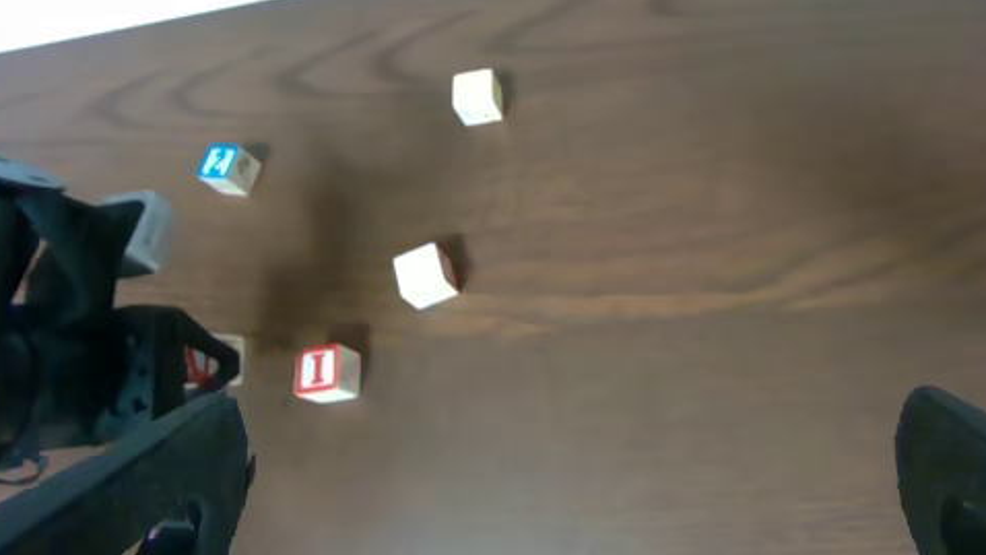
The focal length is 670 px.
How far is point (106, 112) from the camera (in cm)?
62.8
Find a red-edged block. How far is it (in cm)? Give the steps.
Position in the image: (326, 384)
Endpoints: (296, 372), (359, 372)
Apparent size = 359 - 296 = 63 px
Real size ≈ 4.0 cm
Distance from the camera = focal length * real size / apparent size = 670 * 4.0 / 63 = 42.5 cm
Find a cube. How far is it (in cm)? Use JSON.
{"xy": [229, 168], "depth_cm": 52.3}
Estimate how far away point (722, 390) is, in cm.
39.9
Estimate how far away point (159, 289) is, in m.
0.522
